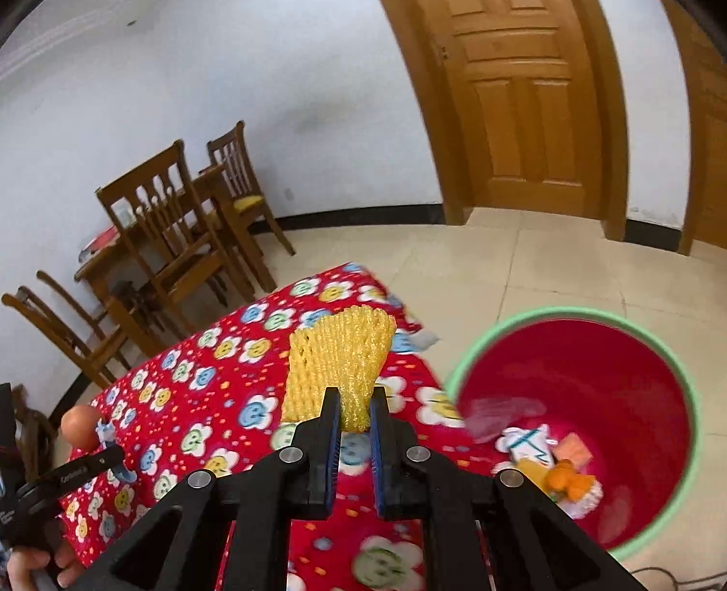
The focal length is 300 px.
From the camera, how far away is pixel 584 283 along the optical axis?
94.1 centimetres

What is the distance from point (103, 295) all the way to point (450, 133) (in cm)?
172.5

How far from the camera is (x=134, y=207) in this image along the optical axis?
2.706 feet

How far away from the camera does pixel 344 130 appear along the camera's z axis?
4.926 feet

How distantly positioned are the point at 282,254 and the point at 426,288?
3.649ft

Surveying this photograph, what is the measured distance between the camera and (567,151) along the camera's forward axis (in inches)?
44.36

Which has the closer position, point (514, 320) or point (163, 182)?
point (514, 320)

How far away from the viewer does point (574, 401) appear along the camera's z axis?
28.8 cm

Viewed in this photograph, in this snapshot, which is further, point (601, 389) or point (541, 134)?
point (541, 134)

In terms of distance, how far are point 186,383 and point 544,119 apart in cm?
168.0

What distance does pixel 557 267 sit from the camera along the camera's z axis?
105.6 cm

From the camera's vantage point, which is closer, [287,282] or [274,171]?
[287,282]

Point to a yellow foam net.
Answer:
(340, 364)

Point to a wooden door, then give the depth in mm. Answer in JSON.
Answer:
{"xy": [520, 108], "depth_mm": 1127}

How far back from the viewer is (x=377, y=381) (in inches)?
8.71

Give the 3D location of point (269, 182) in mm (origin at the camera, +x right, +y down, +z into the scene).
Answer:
(-692, -850, 2043)

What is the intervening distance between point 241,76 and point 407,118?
1.168m

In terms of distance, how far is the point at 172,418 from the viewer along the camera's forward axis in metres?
0.254

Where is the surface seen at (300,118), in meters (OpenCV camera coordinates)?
(-0.368, -1.075, 1.552)
